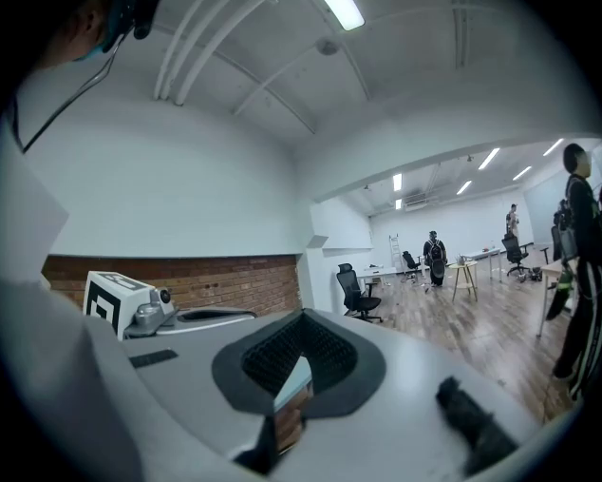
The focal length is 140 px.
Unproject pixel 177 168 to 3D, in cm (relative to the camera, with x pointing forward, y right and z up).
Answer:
(80.3, -92.2, 53.4)

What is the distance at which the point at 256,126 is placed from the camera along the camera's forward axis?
156.4 cm

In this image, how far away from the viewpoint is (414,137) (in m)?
1.11

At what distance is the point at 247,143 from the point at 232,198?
775mm

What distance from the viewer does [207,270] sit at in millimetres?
1023

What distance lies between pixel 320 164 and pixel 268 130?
35.52 inches

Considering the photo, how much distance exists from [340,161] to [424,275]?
539.7cm

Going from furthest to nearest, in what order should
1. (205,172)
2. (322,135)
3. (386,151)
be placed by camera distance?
(322,135) → (386,151) → (205,172)

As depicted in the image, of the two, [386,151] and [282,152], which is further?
[282,152]

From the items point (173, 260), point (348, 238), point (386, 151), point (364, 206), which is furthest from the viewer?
point (364, 206)

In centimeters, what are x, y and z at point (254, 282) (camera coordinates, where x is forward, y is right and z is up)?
(135.9, -45.7, -41.5)

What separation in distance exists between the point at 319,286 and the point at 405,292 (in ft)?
10.55

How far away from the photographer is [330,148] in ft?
5.66

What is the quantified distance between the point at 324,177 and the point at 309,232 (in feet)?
2.50

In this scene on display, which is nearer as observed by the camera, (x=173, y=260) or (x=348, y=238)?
(x=173, y=260)

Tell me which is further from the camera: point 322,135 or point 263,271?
point 322,135

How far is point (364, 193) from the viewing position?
13.899ft

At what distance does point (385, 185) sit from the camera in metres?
3.90

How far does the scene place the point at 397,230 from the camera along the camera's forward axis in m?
5.41

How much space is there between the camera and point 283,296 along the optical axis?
1.62m

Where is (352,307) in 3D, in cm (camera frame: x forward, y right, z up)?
(225.6, 88.6, -114.5)

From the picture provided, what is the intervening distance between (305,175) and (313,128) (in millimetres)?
748

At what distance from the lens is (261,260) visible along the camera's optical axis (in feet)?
4.86
